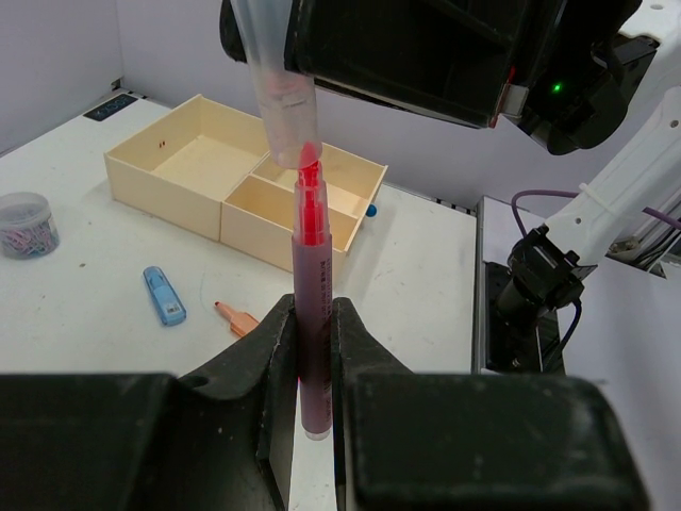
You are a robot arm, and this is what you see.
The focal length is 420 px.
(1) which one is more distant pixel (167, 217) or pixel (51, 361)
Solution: pixel (167, 217)
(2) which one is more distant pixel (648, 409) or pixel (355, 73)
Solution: pixel (648, 409)
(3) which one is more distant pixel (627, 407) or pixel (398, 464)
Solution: pixel (627, 407)
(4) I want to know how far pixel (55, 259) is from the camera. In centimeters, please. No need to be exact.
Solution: 48
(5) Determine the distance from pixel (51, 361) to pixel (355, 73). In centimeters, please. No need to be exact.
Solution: 44
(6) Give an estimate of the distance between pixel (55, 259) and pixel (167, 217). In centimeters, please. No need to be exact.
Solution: 14
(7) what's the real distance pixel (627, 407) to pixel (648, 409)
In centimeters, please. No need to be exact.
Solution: 3
